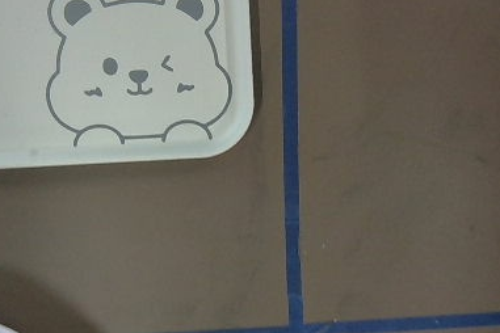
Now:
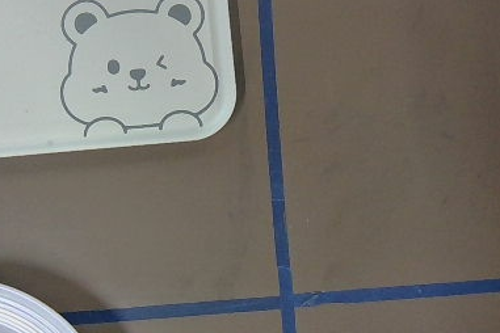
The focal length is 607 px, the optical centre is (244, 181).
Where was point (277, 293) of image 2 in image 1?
[286, 322]
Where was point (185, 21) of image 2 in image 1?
[196, 16]
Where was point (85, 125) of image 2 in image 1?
[76, 133]
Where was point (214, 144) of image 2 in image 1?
[225, 161]
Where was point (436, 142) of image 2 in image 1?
[467, 165]
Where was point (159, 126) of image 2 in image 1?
[162, 137]
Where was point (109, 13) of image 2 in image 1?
[106, 2]
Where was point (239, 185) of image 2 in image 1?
[250, 206]
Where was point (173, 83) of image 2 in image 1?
[180, 88]
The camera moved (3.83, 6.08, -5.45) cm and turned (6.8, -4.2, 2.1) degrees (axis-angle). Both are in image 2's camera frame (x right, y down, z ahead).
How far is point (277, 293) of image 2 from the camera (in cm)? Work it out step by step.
Same point in image 1: (286, 322)
Lens distortion: small
Without the rotation = (286, 322) rotated by (-6.8, 4.2, -2.1) degrees = (340, 399)
Shift in y = 399 - 293 = 106 px
Pixels from centre = 399 - 181 = 218 px
Depth = (focal length · move down - pixels from centre · move ahead) / shift = (607 · 6.08 - 218 · (-5.45)) / 106 = (3690.56 - (-1188.1)) / 106 = 4878.66 / 106 = 46.0 cm
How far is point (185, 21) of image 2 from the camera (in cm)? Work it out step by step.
Same point in image 1: (196, 16)
Lens distortion: small
Without the rotation = (196, 16) rotated by (-6.8, 4.2, -2.1) degrees = (237, 93)
Shift in y = 93 - 21 = 72 px
Pixels from centre = 93 - 181 = -88 px
Depth = (focal length · move down - pixels from centre · move ahead) / shift = (607 · 6.08 - (-88) · (-5.45)) / 72 = (3690.56 - 479.6) / 72 = 3210.96 / 72 = 44.6 cm
